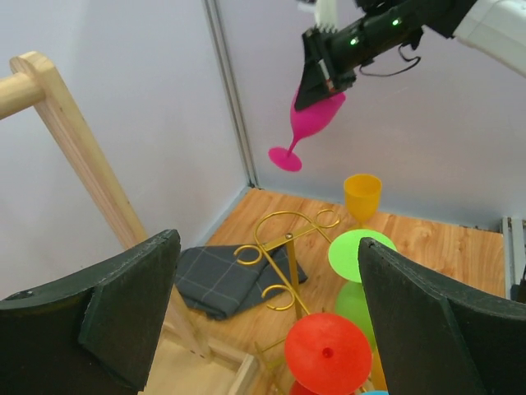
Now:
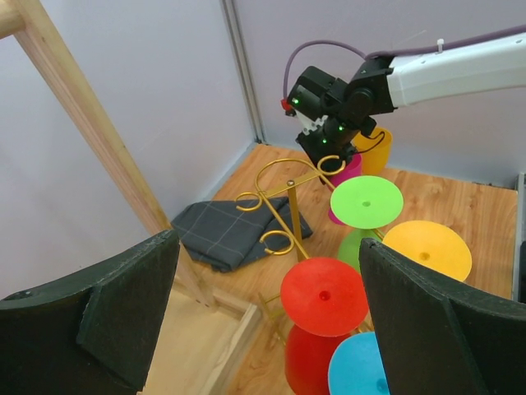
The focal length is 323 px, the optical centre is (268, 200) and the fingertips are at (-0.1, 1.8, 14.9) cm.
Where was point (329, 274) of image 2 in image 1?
[331, 330]
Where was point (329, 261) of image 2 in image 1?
[330, 316]
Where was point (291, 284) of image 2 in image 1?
[294, 341]
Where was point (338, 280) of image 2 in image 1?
[339, 336]
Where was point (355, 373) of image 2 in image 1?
out of view
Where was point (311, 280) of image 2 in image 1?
[313, 336]
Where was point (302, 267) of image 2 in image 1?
[304, 322]
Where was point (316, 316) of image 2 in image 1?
[319, 374]
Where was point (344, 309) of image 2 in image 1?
[347, 366]
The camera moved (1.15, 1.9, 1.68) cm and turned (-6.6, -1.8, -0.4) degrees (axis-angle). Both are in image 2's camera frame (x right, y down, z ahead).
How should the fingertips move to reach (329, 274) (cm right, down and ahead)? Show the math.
Match in image 1: (331, 330)
Lens distortion: small
Corrected for the turn = (331, 330) rotated by (6.6, 1.8, 0.4) degrees = (338, 290)
Disparity in y = 290 − 274 = 16 px
Pixels from centre = 290 − 200 = 90 px
Depth = (focal length × move down − pixels from centre × move ahead) / disparity = (323 × 1.9 − 90 × 1.68) / 16 = (613.7 − 151.2) / 16 = 462.5 / 16 = 28.9 cm
Right of the camera ≈ 5.6 cm
Down from the camera ≈ 6.7 cm
Offset = (right, down, depth) − fingertips = (5.6, 6.7, 28.9) − (-0.1, 1.8, 14.9) = (5.7, 4.9, 14.0) cm
Would the fingertips close on that exact spot? no
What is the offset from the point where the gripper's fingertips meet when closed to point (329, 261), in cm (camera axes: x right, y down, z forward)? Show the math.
Match in image 1: (330, 316)
Lens distortion: small
Corrected for the turn = (330, 316) rotated by (6.6, 1.8, 0.4) degrees = (338, 277)
Disparity in y = 277 − 261 = 16 px
Pixels from centre = 277 − 200 = 77 px
Depth = (focal length × move down − pixels from centre × move ahead) / disparity = (323 × 1.9 − 77 × 1.68) / 16 = (613.7 − 129.36) / 16 = 484.34 / 16 = 30.3 cm
Right of the camera = (x − centre x) × depth / focal length = (329 − 268) × 30.3 / 323 = 5.7 cm
Down from the camera = (y − centre y) × depth / focal length = (261 − 200) × 30.3 / 323 = 5.7 cm
Offset = (right, down, depth) − fingertips = (5.7, 5.7, 30.3) − (-0.1, 1.8, 14.9) = (5.8, 3.9, 15.4) cm
Would the fingertips close on that exact spot? no
